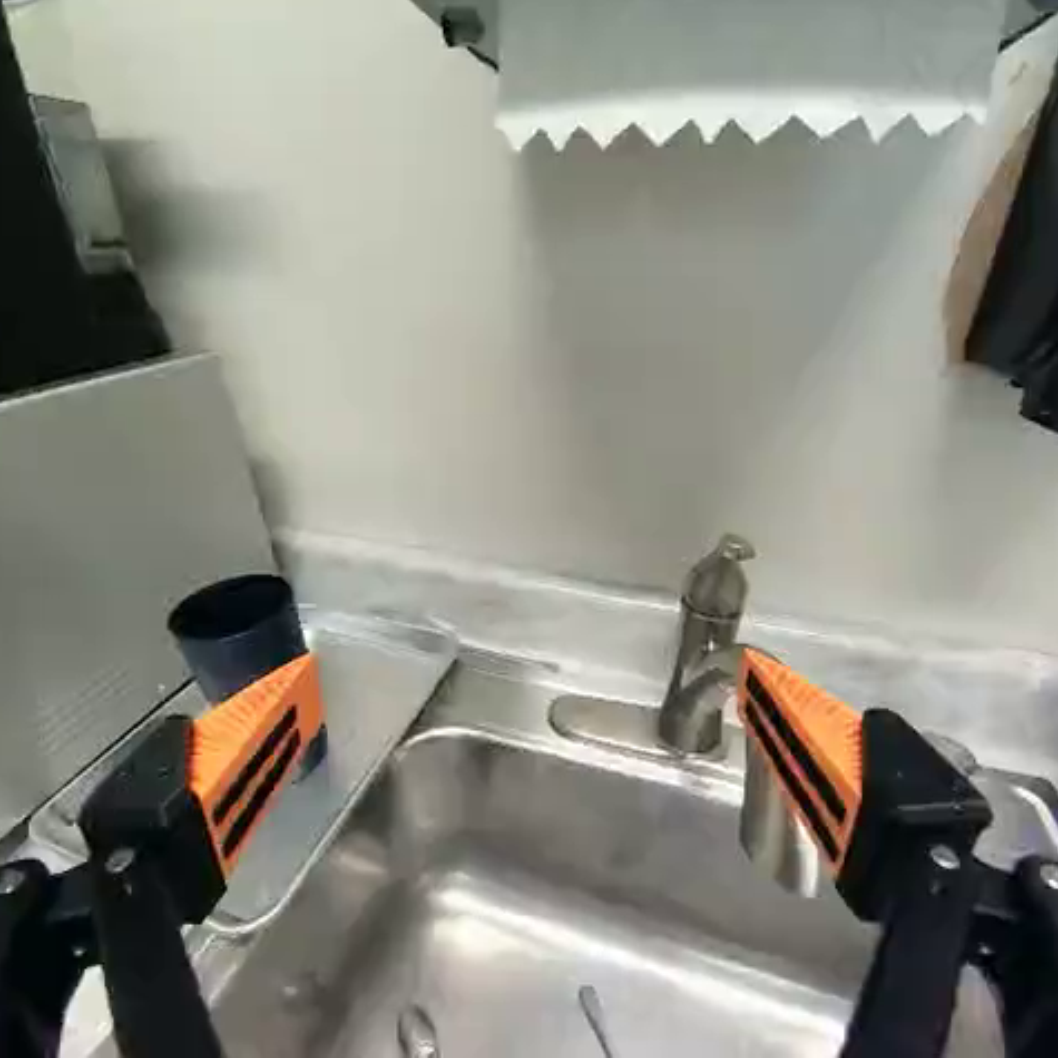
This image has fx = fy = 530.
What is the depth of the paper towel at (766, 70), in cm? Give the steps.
Physical span ≈ 19.7 cm
Edges: (500, 70), (992, 70)
Span in pixels = 992 - 500 = 492 px
Depth = focal length · physical span / span in pixels = 530 · 19.7 / 492 = 21.2 cm
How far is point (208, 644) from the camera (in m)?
0.372
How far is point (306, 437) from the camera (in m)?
0.596
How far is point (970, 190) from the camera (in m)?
0.340
